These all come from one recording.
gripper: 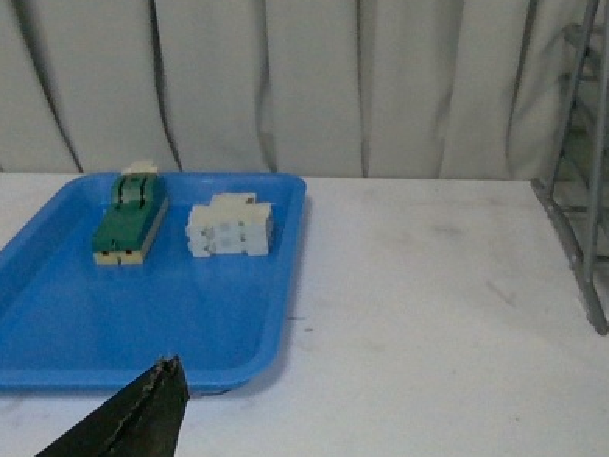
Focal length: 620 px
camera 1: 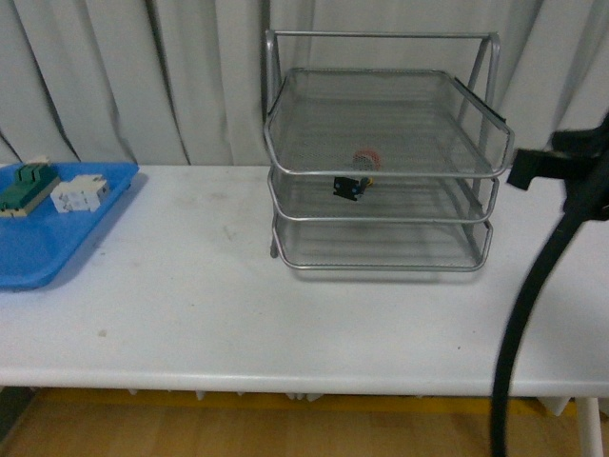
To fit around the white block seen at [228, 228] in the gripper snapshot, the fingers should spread seventy-nine millimetres.
